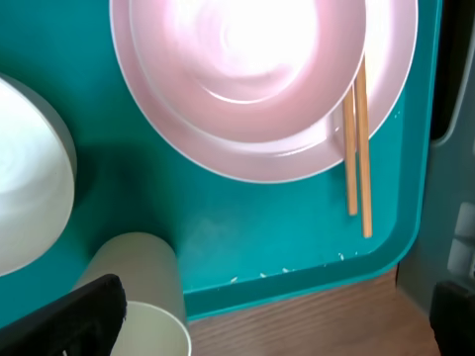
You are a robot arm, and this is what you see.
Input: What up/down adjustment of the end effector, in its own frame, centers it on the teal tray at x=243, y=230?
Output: 7.7 centimeters down
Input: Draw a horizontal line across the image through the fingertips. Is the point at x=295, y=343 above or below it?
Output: Below
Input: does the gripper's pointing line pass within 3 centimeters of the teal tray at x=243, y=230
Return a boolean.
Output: False
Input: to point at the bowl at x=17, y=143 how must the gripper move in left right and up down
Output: 15.7 centimeters to the left and 0.7 centimeters up
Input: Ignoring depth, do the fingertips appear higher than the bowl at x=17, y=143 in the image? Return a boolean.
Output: False
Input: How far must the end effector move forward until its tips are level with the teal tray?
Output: 14.1 centimeters
